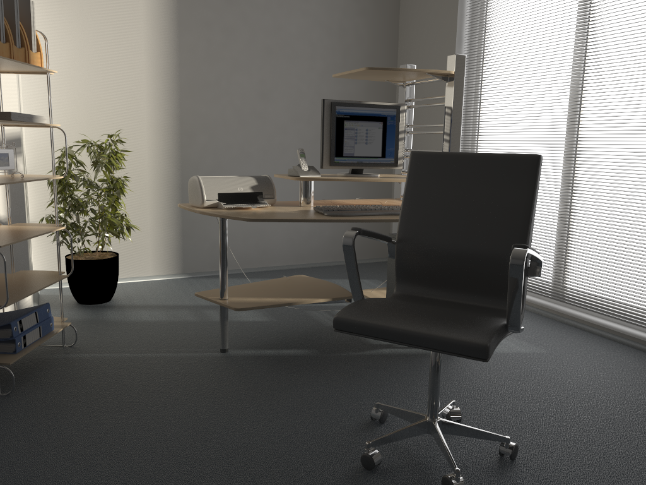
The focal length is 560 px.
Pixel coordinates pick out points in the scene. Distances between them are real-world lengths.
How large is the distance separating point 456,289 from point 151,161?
2.91 m

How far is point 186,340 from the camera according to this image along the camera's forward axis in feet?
9.96

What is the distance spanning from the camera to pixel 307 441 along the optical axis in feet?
6.67

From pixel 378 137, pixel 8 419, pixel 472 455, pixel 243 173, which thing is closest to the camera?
pixel 472 455

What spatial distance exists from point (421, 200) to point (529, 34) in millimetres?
2254

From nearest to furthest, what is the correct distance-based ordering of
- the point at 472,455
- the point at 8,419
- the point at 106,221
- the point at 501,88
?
the point at 472,455, the point at 8,419, the point at 106,221, the point at 501,88

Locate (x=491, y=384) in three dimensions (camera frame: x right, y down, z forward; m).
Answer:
(0.77, 0.65, 2.56)

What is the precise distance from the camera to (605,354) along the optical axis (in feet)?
9.76

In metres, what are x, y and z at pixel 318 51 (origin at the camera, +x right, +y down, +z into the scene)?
(-0.03, -1.59, 4.67)

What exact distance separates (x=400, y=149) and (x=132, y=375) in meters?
1.89

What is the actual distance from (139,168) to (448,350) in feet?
10.6

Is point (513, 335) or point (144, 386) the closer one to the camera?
point (144, 386)

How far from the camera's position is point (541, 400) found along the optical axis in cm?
241

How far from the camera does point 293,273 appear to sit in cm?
467

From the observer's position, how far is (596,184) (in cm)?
348

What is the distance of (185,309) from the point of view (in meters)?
3.60

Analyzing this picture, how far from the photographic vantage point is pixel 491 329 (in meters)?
1.61

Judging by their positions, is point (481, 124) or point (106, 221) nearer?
point (106, 221)

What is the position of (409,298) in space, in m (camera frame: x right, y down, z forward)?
(0.33, 0.21, 2.12)

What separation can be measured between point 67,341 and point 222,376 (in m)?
0.99

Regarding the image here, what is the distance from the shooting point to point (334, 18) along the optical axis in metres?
4.68

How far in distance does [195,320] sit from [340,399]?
133 cm

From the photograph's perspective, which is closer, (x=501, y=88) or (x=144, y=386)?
(x=144, y=386)
